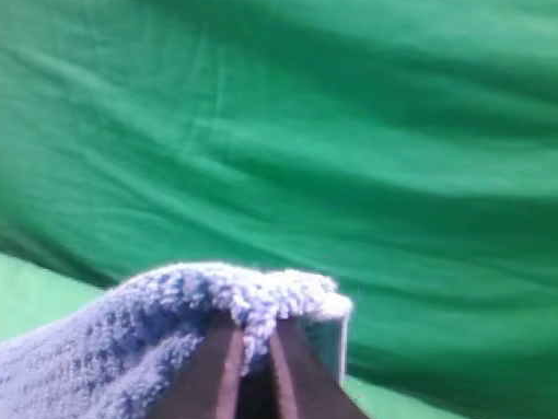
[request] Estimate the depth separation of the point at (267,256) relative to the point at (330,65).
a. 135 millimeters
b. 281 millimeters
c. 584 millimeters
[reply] a.
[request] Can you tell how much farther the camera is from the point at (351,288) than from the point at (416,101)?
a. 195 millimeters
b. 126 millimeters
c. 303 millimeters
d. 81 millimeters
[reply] b.
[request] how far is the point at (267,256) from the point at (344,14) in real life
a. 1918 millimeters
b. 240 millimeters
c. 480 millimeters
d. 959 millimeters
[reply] b.
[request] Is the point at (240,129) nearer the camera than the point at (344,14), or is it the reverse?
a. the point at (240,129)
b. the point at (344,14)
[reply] b.
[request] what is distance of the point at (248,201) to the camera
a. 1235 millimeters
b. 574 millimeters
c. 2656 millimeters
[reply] b.
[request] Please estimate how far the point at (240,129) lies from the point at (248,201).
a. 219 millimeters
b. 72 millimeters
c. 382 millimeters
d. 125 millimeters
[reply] b.
